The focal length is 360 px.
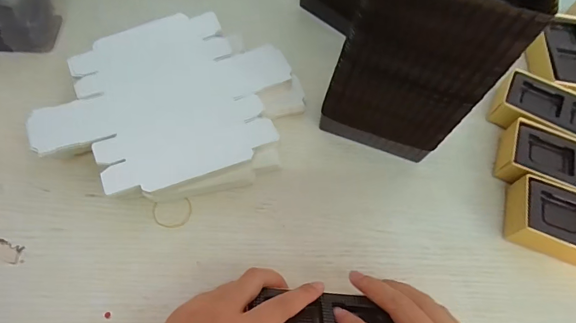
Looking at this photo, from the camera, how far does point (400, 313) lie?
0.244 m

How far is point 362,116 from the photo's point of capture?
34.5 cm

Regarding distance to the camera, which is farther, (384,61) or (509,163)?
(509,163)

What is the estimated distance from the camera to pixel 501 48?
258 millimetres

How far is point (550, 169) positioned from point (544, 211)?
0.158 feet

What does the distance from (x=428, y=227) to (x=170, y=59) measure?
306 mm

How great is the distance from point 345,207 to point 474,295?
0.127m

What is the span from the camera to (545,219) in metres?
0.335

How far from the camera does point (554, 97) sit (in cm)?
40.9

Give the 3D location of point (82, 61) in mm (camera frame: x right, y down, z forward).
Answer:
(-211, -103, 355)

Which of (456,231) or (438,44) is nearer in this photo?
(438,44)

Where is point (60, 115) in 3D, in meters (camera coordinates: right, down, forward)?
(-0.210, -0.043, 0.319)

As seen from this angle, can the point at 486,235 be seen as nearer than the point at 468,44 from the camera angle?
No

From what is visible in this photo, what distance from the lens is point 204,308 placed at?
0.240 meters

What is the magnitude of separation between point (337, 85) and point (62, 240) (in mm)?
278

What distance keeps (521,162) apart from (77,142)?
412mm

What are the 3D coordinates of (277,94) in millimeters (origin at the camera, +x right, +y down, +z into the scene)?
(-12, -71, 388)

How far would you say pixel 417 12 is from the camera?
0.253m

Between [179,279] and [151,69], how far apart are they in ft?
0.697

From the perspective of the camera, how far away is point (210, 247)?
31.2 centimetres

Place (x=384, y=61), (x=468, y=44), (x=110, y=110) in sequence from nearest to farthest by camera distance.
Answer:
(x=468, y=44), (x=384, y=61), (x=110, y=110)

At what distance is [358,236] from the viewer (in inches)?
13.17

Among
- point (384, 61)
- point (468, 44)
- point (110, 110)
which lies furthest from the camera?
point (110, 110)
